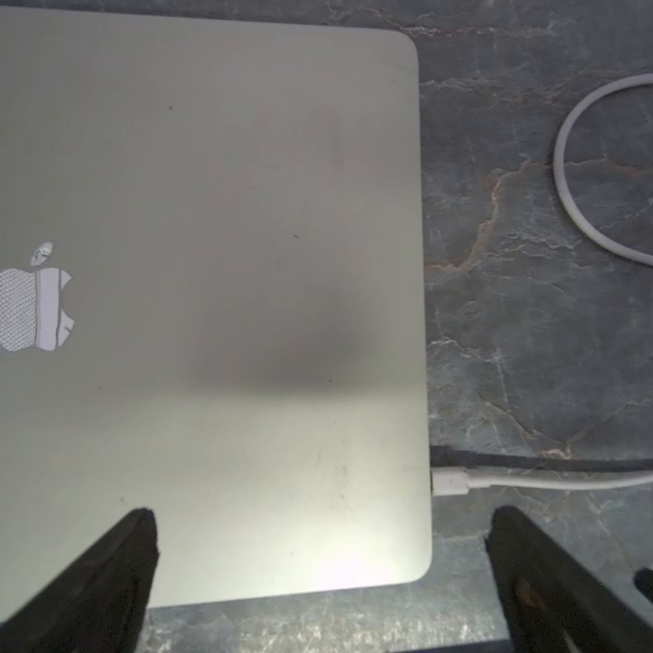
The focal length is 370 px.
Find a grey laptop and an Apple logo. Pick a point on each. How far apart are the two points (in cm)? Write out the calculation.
Grey laptop: at (106, 282), depth: about 13.9 cm
Apple logo: at (26, 318), depth: about 13.5 cm
Offset in the image plane: about 3.0 cm
Depth offset = 13.9 - 13.5 = 0.4 cm
Distance = sqrt(offset in the image plane^2 + depth offset^2) = sqrt(3.0^2 + 0.4^2) = 3.0 cm
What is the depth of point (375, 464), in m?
0.151
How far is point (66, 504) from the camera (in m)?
0.135
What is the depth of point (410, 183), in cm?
15.7
